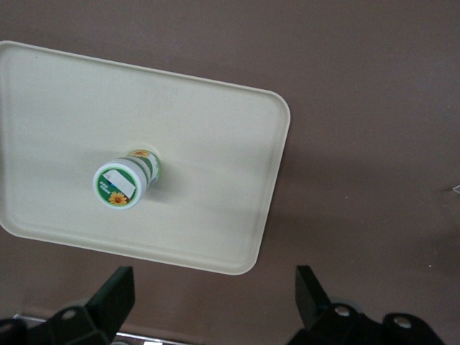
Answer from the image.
Getting the fingertips onto the tray at (x=75, y=111) requires moving 20.0 centimetres to the left, 10.7 centimetres up and 22.3 centimetres forward.
